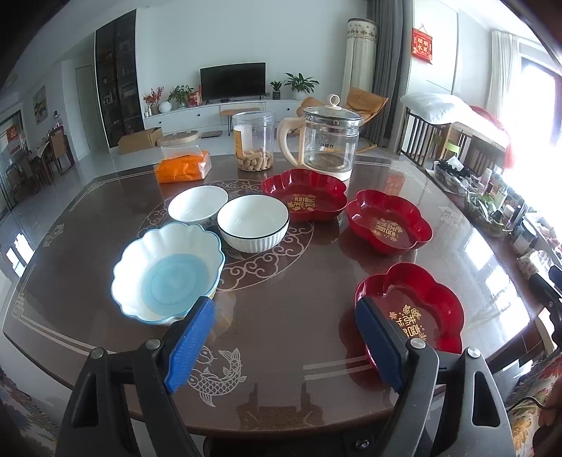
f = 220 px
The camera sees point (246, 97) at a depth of 2.39 m.
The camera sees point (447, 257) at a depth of 0.36 m.
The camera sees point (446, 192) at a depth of 0.70 m.
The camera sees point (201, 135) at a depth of 2.43 m.
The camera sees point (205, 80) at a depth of 2.13 m.
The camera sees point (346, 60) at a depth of 1.94 m.
